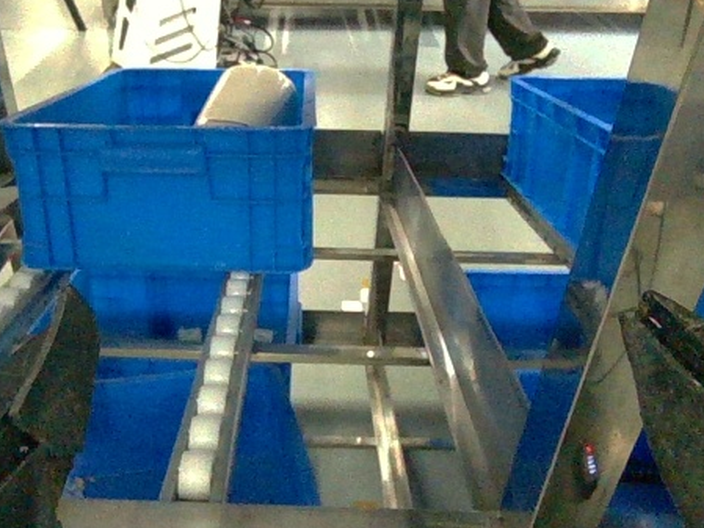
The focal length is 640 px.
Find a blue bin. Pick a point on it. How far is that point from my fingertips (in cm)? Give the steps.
Where the fingertips would meet: pixel (361, 324), depth: about 10.0 cm
Blue bin: pixel (127, 190), depth: about 65.0 cm
Forward = object depth - fingertip depth = 65.0 - 10.0 = 55.0 cm
Right of the fingertips: about -19.1 cm
Down from the fingertips: about -1.3 cm
Total distance = sqrt(forward^2 + right^2 + down^2) = sqrt(55.0^2 + (-19.1)^2 + (-1.3)^2) = 58.2 cm
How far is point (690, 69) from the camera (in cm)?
20.8
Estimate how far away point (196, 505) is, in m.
0.40
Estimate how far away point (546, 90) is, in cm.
100.9
